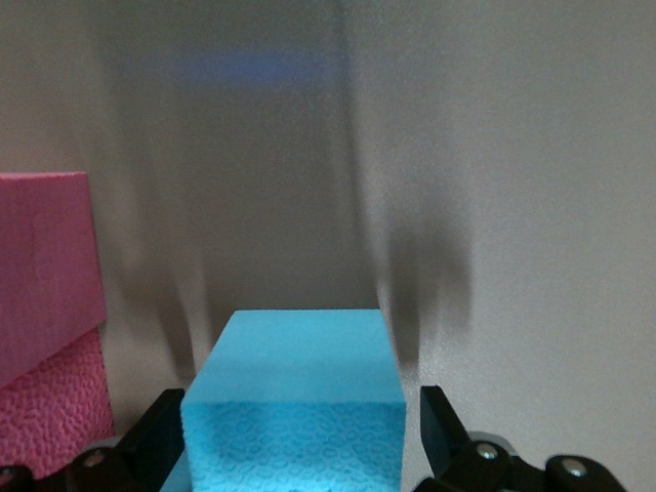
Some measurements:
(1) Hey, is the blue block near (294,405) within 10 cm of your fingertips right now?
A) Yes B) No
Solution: A) Yes
